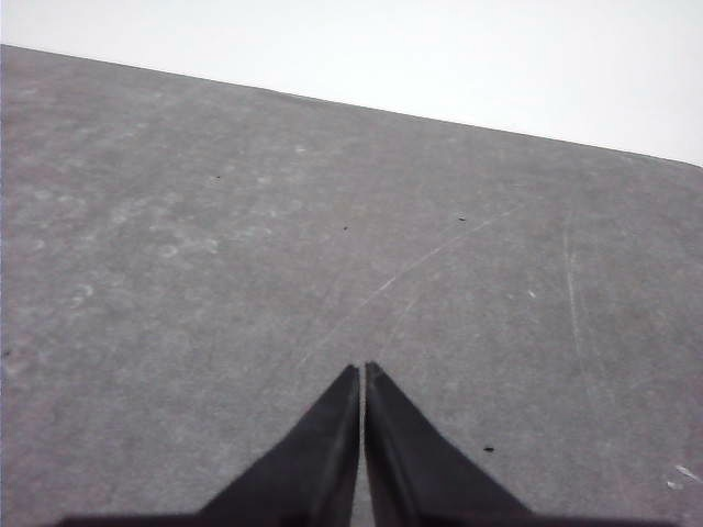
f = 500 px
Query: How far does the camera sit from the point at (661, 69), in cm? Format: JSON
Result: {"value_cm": 64.2}
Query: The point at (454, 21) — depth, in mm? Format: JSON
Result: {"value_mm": 636}
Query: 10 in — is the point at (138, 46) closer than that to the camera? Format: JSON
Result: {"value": false}
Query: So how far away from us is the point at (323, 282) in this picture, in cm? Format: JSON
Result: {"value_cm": 34.5}
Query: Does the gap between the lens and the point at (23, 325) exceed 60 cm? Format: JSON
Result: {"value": false}
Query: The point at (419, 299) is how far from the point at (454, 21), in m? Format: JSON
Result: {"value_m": 0.448}
